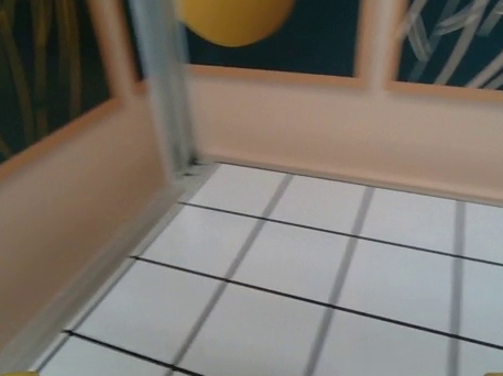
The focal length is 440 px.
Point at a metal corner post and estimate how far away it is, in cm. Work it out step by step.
Location: (161, 74)
Opposite edges: (143, 74), (185, 65)
Size in pixels = √((185 − 143)² + (74 − 65)²) = 43 px
Actual size ≈ 5.5 cm
Distance from the camera = focal length × actual size / size in pixels = 440 × 5.5 / 43 = 56.3 cm
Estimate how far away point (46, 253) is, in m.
0.41
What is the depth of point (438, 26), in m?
0.43
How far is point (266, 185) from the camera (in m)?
0.53
